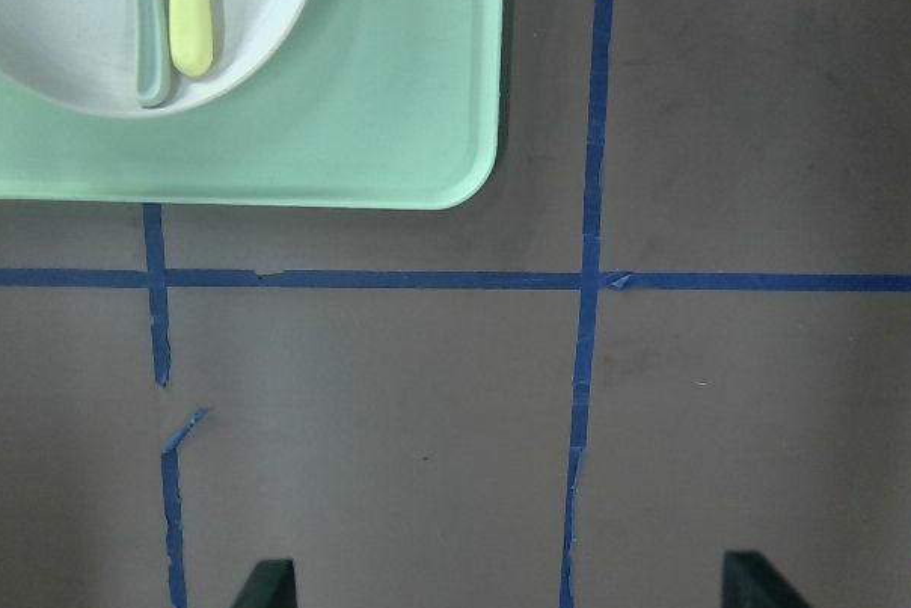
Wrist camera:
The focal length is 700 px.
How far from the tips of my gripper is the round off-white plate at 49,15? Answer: 0.362 m away.
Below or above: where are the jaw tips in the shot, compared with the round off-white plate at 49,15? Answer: The jaw tips appear below the round off-white plate at 49,15 in the shot.
